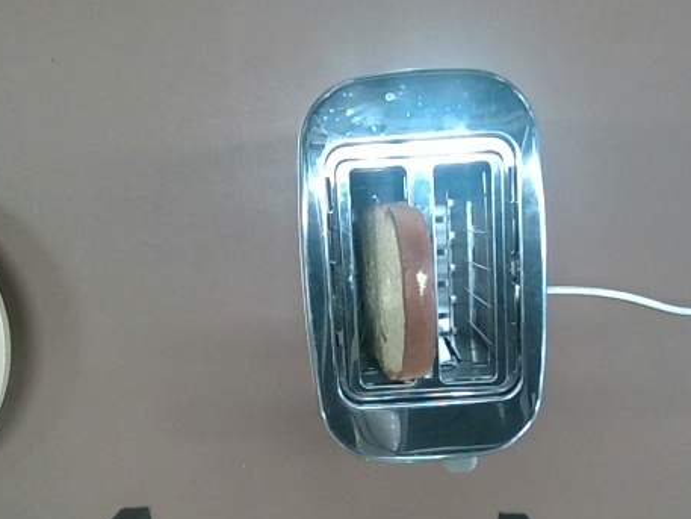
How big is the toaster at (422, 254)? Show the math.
Physical size ≈ 24.9 cm
Opposite edges: (422, 70), (422, 460)
Apparent size = 460 − 70 = 390 px
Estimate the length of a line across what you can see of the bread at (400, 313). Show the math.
Physical size ≈ 10.1 cm
Opposite edges: (392, 203), (406, 379)
Apparent size = √((406 − 392)² + (379 − 203)²) = 177 px
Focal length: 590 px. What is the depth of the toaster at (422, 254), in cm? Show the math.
Distance = focal length × physical size ÷ apparent size = 590 × 24.9 ÷ 390 = 37.7 cm
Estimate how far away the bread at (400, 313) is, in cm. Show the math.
Distance = focal length × physical size ÷ apparent size = 590 × 10.1 ÷ 177 = 33.7 cm
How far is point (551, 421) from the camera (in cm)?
57.2
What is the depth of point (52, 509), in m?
0.592
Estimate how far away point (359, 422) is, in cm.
38.6
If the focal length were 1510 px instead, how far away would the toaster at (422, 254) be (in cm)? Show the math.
Distance = focal length × physical size ÷ apparent size = 1510 × 24.9 ÷ 390 = 96.4 cm
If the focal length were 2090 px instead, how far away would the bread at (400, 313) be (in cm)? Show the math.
Distance = focal length × physical size ÷ apparent size = 2090 × 10.1 ÷ 177 = 119.3 cm
